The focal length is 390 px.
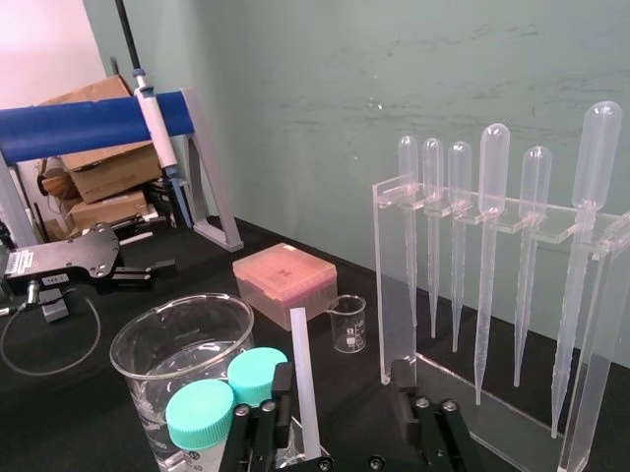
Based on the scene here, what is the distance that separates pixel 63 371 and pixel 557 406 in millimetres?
464

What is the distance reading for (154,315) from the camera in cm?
28.6

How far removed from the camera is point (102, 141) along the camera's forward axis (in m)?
0.556

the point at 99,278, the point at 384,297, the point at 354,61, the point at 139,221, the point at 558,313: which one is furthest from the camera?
the point at 354,61

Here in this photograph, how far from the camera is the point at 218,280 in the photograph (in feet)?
1.878

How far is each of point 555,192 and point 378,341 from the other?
0.389 m

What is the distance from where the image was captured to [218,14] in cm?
111.3

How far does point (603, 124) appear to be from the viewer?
17.4 cm

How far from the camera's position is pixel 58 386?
39.5 cm

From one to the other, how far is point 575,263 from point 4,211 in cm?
59.9

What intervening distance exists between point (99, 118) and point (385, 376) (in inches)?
20.48

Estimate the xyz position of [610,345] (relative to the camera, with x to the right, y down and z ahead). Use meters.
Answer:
(0.168, 0.059, 0.220)

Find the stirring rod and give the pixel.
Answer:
(303, 384)

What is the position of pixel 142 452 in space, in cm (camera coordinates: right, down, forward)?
(-14.3, 17.0, 31.0)

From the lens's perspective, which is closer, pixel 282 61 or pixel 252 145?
pixel 282 61

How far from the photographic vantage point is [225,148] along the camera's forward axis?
4.498ft

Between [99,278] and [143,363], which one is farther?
[99,278]

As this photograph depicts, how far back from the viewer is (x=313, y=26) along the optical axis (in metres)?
0.843
